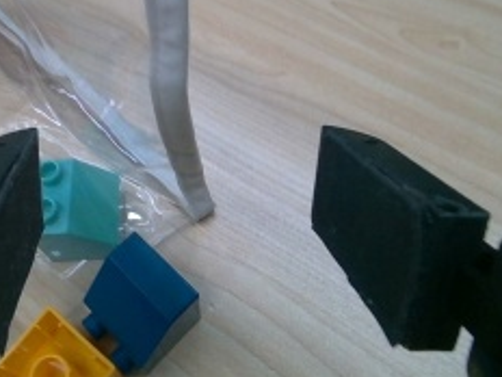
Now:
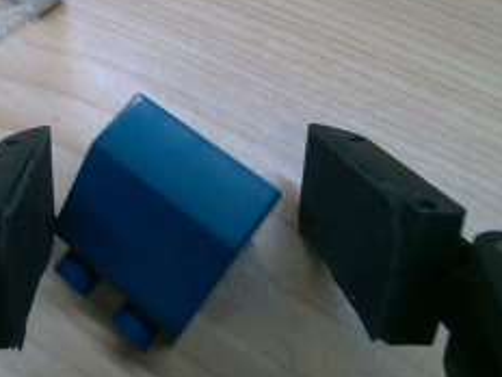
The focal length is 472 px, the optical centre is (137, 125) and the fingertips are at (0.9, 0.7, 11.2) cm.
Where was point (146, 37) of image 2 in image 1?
[270, 245]
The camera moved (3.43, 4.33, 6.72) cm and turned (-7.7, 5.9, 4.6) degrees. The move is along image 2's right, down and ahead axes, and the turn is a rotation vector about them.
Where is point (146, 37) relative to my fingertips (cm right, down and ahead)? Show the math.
Match in image 1: (270, 245)
Lens distortion: small
Without the rotation = (270, 245) rotated by (7.7, -5.9, -4.6) degrees = (223, 169)
Parallax in y = 169 − 37 = 132 px
Pixels from centre = 169 − 125 = 44 px
Depth = (focal length × move down − pixels from centre × move ahead) ÷ parallax = (472 × 4.33 − 44 × 6.72) ÷ 132 = (2043.76 − 295.68) ÷ 132 = 1748.08 ÷ 132 = 13.2 cm
Right of the camera = (x − centre x) × depth ÷ focal length = (146 − 137) × 13.2 ÷ 472 = 0.3 cm
Down from the camera = (y − centre y) × depth ÷ focal length = (37 − 125) × 13.2 ÷ 472 = -2.5 cm
Offset = (right, down, depth) − fingertips = (0.3, -2.5, 13.2) − (0.9, 0.7, 11.2) = (-0.6, -3.2, 2.0) cm
Between the fingers? no
